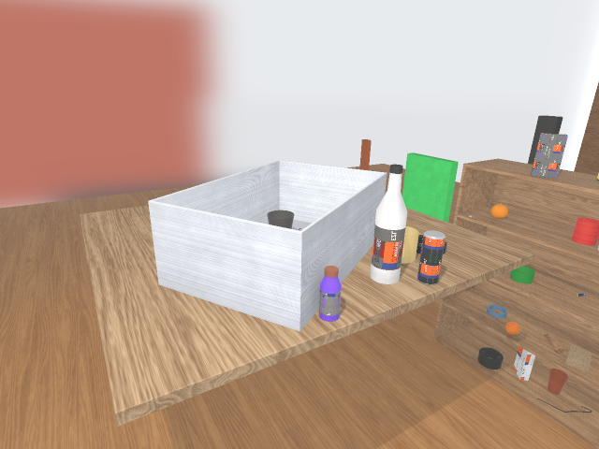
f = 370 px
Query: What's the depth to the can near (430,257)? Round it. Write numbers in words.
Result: ninety-four centimetres
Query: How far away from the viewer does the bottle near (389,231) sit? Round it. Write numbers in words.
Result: ninety-two centimetres
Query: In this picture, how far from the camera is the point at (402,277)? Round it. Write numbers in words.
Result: one hundred centimetres
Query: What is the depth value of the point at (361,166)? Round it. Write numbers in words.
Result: two hundred seventy-four centimetres
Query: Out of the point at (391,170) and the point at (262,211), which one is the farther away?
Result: the point at (262,211)
